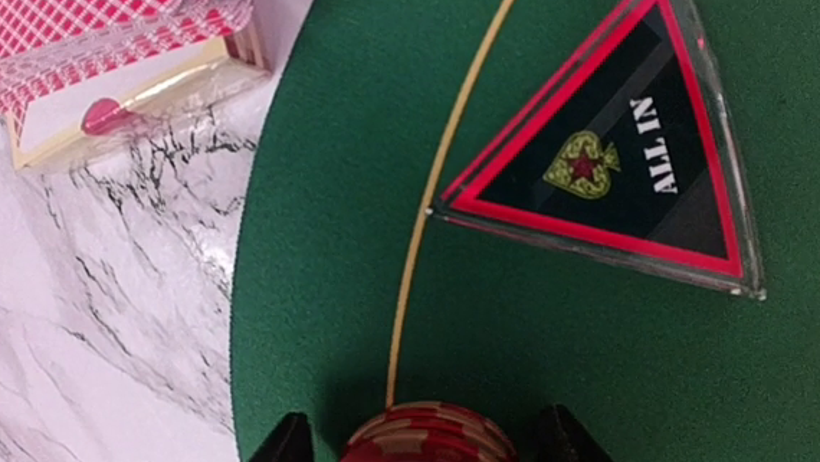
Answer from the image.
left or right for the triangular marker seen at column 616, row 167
Looks like right.

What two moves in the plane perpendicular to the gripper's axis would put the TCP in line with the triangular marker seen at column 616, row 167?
Move the gripper 3.5 cm right and 5.2 cm up.

